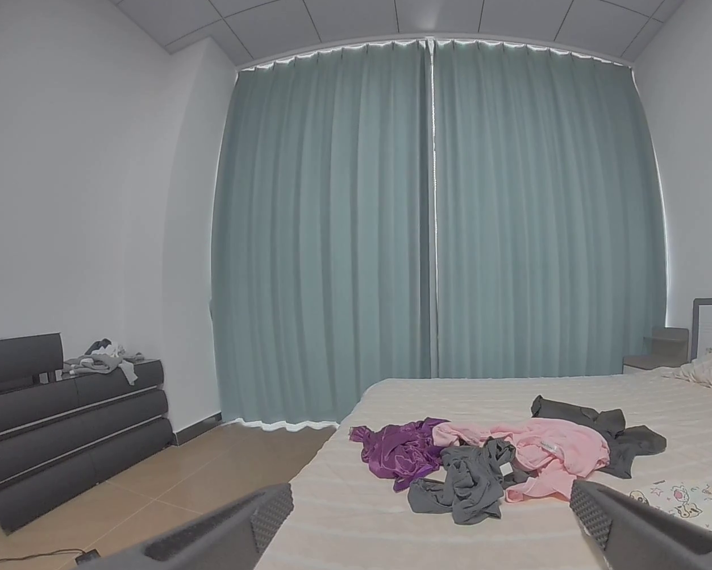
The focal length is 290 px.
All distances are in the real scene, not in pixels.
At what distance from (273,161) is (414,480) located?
2.23 meters

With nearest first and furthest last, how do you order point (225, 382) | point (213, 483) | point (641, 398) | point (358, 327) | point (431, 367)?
point (641, 398)
point (213, 483)
point (431, 367)
point (358, 327)
point (225, 382)

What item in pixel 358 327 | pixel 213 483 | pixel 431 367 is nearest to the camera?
pixel 213 483

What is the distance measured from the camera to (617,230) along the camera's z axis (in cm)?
151.1

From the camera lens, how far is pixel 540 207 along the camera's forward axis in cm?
166.2

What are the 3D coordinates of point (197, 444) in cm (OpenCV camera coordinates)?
(-106.9, 94.7, 166.6)

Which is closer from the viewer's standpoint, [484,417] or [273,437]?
[484,417]

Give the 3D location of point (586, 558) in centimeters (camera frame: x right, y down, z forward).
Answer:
(28.7, 35.6, 19.9)

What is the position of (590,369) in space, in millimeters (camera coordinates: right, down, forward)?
(1512, 504, 1466)

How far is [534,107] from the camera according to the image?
5.741 feet

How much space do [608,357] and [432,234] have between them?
4.734 feet

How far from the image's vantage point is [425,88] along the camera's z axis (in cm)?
194.2

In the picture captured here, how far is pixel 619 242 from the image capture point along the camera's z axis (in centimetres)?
150.3

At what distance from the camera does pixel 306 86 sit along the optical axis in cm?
217.6

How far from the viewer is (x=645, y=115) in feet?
4.91

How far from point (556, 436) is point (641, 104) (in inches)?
109.47

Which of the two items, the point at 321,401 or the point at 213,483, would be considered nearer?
the point at 213,483

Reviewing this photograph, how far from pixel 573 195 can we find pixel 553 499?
6.348 ft

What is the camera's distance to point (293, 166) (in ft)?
6.94

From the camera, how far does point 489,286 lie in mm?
1696

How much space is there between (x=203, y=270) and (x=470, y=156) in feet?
6.44

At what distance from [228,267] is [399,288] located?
124.7 cm

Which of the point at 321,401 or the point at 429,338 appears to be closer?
the point at 429,338
